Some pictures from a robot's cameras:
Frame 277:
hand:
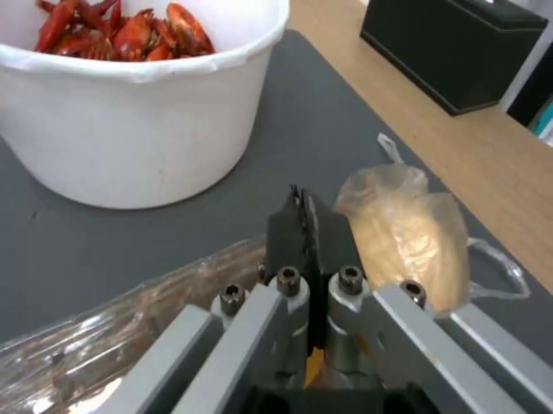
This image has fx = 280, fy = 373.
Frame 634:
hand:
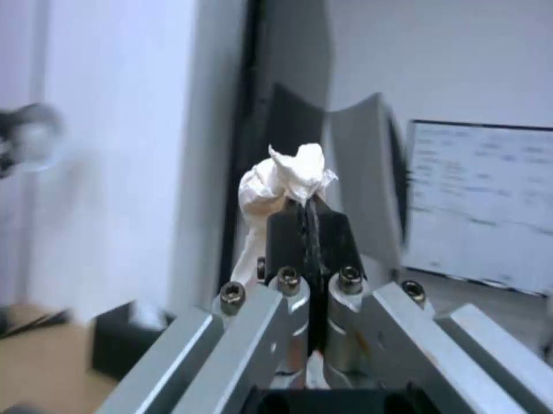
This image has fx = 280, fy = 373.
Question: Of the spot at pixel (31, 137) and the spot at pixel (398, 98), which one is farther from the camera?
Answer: That's the spot at pixel (398, 98).

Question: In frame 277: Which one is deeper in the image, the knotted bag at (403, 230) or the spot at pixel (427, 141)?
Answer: It's the spot at pixel (427, 141).

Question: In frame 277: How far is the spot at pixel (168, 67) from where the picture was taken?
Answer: Close to 0.132 m.

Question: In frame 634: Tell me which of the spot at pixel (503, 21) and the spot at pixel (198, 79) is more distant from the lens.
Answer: The spot at pixel (503, 21) lies farther out.

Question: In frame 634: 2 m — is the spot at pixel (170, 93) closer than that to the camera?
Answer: yes

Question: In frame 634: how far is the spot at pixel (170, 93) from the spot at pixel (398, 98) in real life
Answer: Best guess: 2.194 m.

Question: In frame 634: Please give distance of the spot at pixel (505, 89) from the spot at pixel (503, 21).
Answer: The distance is about 0.398 m.

